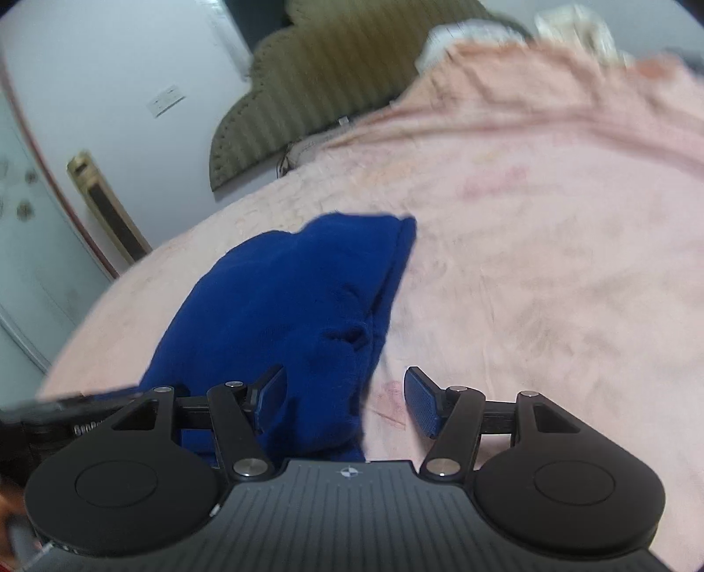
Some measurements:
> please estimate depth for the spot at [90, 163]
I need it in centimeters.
around 99.1 centimeters
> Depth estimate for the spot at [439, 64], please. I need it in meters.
around 0.617 meters
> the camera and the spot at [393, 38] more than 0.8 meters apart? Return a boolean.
true
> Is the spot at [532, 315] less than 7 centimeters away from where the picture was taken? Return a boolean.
false
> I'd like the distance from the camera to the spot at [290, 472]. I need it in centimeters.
around 5.4 centimeters
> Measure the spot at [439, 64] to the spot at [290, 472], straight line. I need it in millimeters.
around 834 millimeters
